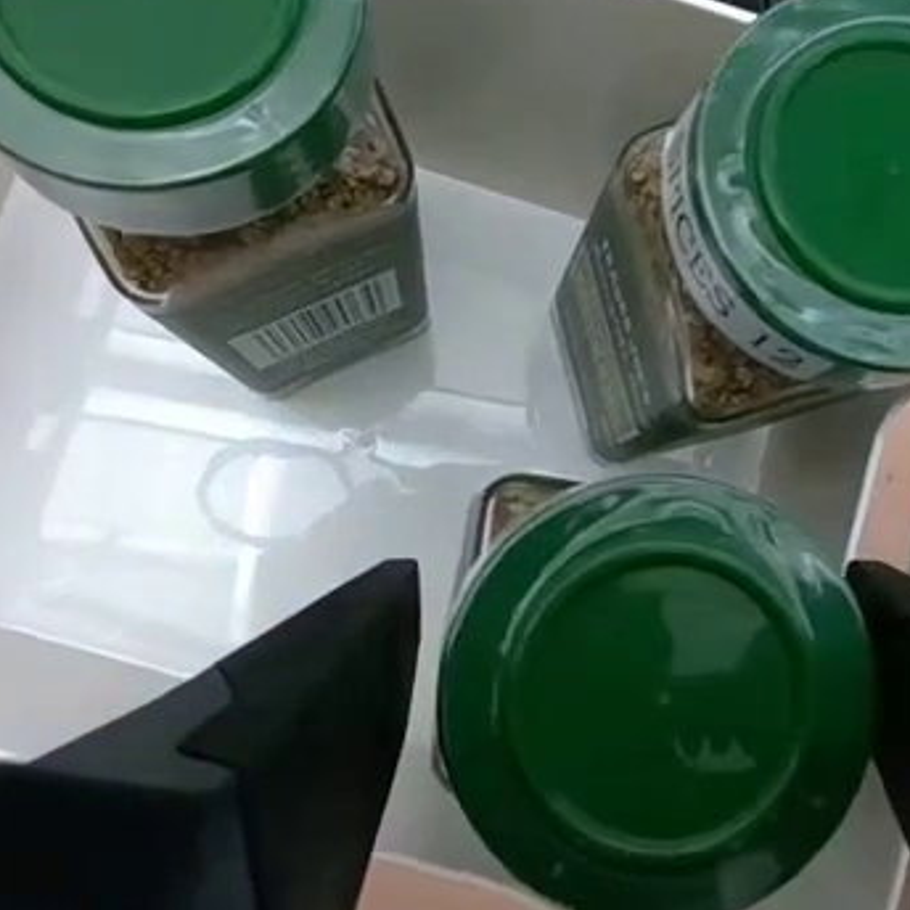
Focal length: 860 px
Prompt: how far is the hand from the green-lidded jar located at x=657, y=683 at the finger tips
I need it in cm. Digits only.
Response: 2.7

